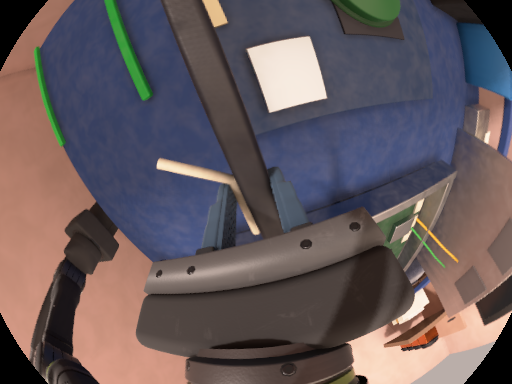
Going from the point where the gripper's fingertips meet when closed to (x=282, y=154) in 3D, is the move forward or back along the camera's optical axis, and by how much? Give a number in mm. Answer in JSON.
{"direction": "forward", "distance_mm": 249}

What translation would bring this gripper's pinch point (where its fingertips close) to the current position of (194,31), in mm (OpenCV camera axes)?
(-33, -90, -89)

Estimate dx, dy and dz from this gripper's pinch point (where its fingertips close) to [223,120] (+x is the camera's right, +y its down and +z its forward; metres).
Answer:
(-0.017, -0.038, -0.053)

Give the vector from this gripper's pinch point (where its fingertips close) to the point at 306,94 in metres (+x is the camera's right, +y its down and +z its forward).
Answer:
(0.103, -0.183, 0.131)

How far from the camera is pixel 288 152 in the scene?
401mm

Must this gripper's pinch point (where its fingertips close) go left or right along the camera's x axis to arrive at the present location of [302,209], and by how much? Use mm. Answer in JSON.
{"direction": "right", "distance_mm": 30}

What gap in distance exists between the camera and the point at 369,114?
346 millimetres

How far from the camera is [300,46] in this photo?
9.01 inches

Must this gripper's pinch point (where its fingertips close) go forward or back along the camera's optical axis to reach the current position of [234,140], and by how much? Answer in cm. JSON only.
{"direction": "back", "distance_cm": 4.5}

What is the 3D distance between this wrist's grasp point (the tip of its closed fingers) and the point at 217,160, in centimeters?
27.1

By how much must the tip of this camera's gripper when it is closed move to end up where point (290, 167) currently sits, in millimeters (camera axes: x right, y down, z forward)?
(92, -55, 270)

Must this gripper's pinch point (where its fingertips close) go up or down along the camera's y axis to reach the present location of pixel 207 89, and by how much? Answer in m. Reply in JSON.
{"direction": "up", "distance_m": 0.056}

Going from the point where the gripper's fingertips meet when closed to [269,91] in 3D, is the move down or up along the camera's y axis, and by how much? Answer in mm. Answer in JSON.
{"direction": "up", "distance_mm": 181}

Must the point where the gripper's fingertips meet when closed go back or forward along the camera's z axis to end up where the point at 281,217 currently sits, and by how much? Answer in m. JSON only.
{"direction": "back", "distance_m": 0.060}

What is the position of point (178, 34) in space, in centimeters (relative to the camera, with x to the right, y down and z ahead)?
(-4.8, -9.7, 6.5)

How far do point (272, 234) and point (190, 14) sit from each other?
0.192m

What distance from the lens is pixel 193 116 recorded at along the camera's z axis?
0.335m

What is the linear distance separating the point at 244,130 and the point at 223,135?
1.4 cm

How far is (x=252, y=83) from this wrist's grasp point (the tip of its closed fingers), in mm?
242
